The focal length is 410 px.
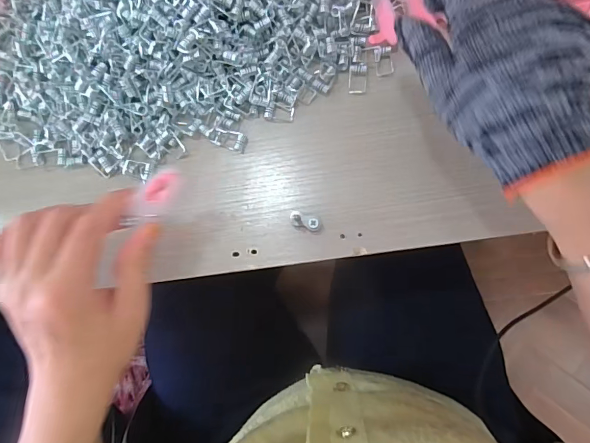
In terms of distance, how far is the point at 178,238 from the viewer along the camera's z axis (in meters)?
0.323

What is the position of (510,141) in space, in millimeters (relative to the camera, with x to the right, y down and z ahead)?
(116, -43, 217)

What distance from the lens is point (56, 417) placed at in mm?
261

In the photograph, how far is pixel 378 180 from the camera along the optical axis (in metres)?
0.317

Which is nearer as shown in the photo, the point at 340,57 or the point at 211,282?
the point at 340,57

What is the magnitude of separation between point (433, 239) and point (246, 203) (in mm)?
146

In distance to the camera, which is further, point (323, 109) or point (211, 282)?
point (211, 282)

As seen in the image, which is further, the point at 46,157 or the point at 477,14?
the point at 46,157

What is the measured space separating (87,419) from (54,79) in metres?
0.251

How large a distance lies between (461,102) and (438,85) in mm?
21

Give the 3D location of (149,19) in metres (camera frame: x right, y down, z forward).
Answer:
(-0.106, -0.147, 0.300)

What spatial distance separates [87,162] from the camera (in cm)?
33.3

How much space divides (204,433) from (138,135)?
35.5 cm

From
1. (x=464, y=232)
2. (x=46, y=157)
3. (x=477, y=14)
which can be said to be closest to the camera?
(x=477, y=14)

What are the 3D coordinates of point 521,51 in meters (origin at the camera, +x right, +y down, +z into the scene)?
(0.117, -0.087, 0.207)

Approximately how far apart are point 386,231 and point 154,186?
16.8 centimetres

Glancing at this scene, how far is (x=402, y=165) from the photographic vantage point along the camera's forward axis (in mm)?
315

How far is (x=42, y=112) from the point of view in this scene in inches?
13.00

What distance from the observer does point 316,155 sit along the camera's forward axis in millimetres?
323

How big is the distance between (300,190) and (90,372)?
18.8 cm

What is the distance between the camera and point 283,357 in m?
0.550

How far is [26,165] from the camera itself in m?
0.343

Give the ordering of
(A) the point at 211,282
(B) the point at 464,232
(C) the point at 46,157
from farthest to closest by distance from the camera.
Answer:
(A) the point at 211,282 > (C) the point at 46,157 > (B) the point at 464,232
